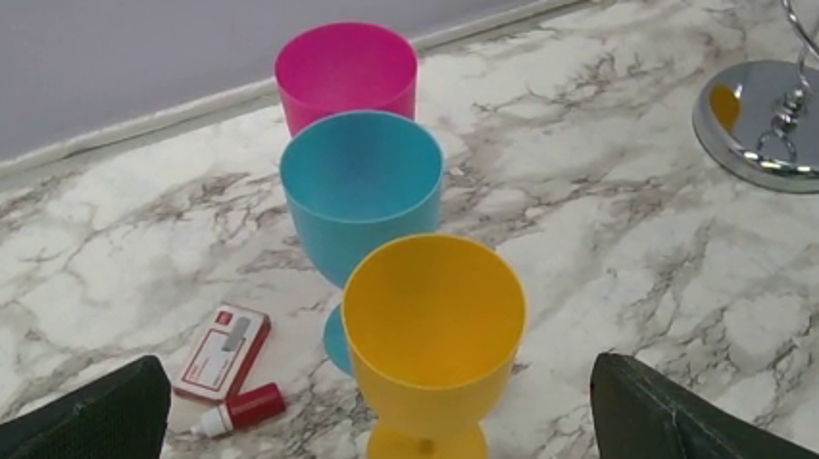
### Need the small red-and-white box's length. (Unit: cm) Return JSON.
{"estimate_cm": 6.9}

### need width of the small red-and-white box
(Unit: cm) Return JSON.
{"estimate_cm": 4.0}

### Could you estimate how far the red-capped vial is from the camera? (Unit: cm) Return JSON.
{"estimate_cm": 47.1}

